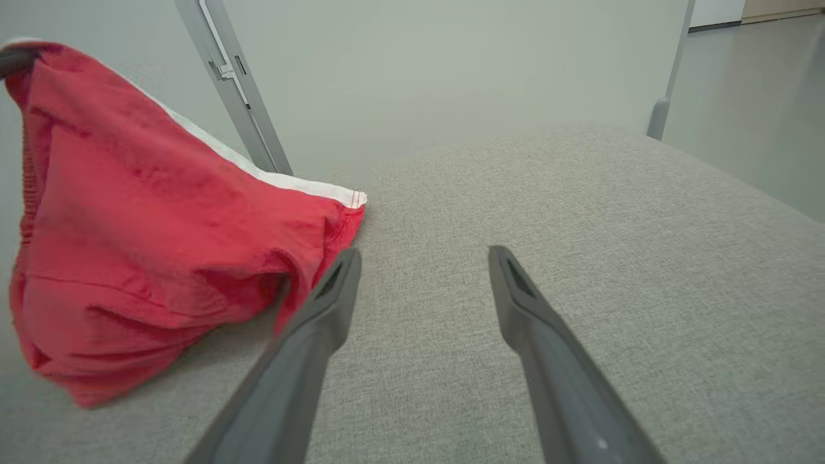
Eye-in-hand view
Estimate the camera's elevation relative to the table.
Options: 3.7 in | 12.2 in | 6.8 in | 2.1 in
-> 6.8 in
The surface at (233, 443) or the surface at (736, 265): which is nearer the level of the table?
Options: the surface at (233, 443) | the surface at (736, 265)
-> the surface at (736, 265)
